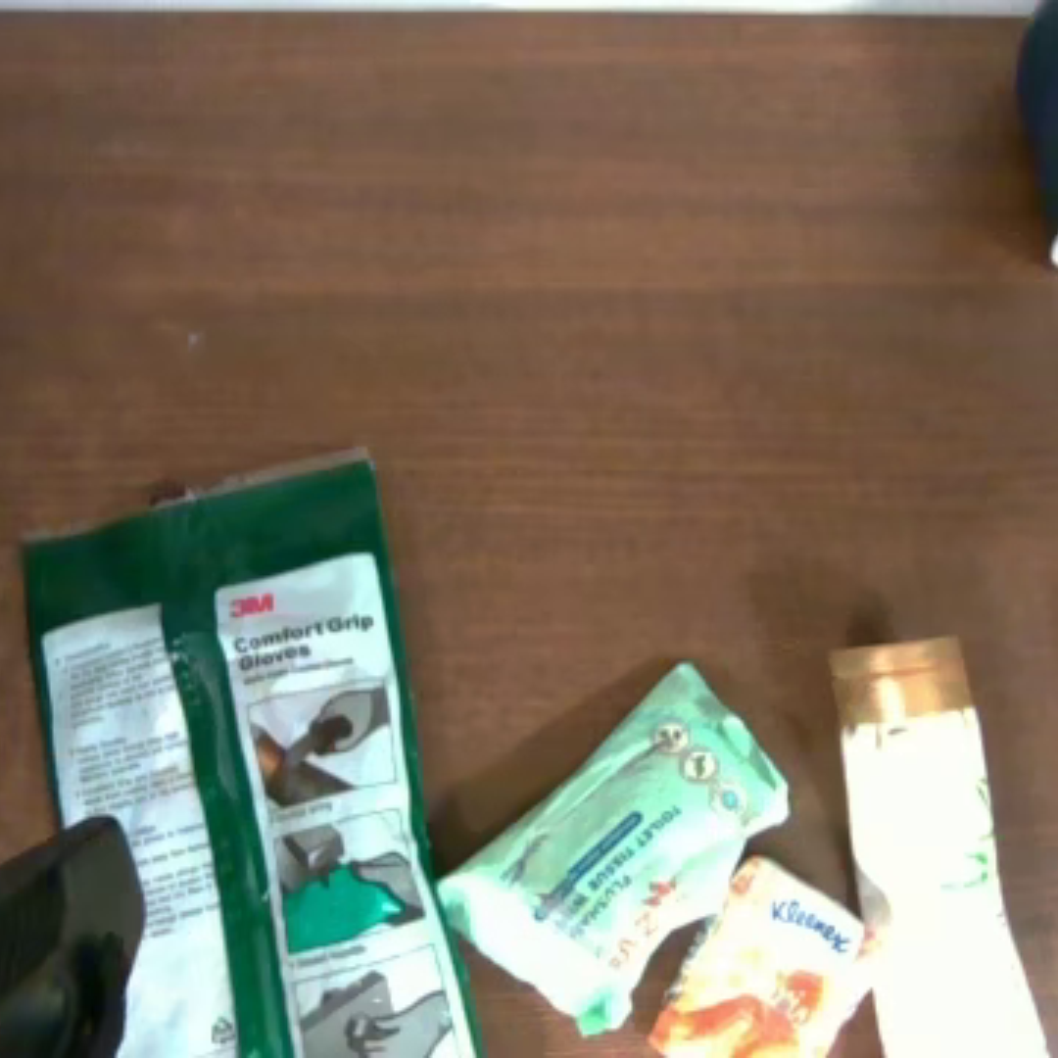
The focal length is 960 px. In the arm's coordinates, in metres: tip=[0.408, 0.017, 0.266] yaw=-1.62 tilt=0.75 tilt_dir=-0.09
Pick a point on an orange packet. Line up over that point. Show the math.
Orange packet: pixel (771, 983)
Going straight down, the gripper lands at: (578, 830)
Error right in the picture ~ 0.067 m
Error up in the picture ~ -0.050 m
Picture right, in the arm's axes = (cos(yaw), sin(yaw)) = (cos(-1.62), sin(-1.62)) = (-0.049, -0.999)
Picture up, in the arm's axes = (-sin(yaw), cos(yaw)) = (0.999, -0.049)
Move = error right * picture right + error up * picture up = 0.067 * (-0.049, -0.999) + (-0.050) * (0.999, -0.049) = (-0.053, -0.064) m
Target = tip + move = (0.408, 0.017) + (-0.053, -0.064) = (0.355, -0.047) m
Length of the move = sqrt((-0.053)**2 + (-0.064)**2) = 0.083 m
Lined up to begin with (within 0.02 m)? 0.083 >= 0.02, so no
